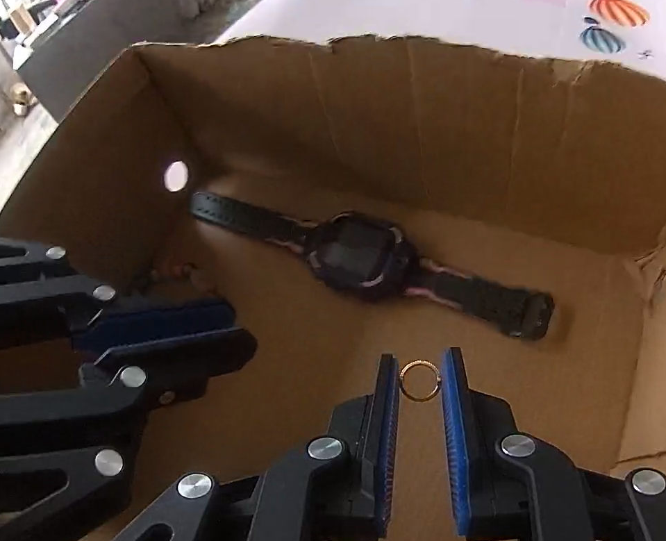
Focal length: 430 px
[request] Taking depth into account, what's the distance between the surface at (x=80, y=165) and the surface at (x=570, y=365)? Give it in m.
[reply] ~0.267 m
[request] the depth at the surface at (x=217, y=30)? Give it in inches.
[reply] ~52.9 in
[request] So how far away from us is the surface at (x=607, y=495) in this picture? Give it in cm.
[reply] ~5.9 cm
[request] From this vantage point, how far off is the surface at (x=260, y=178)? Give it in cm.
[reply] ~26.9 cm
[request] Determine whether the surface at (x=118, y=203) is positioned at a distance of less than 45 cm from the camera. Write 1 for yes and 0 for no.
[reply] 1
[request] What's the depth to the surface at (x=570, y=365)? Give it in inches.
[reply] ~6.6 in
